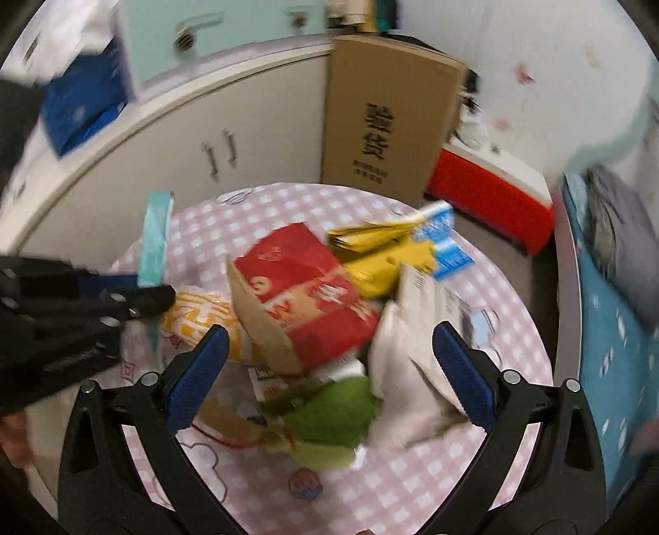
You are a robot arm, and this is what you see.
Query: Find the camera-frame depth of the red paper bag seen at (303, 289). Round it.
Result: 16 cm
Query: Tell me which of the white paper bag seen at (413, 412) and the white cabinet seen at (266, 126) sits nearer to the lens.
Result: the white paper bag
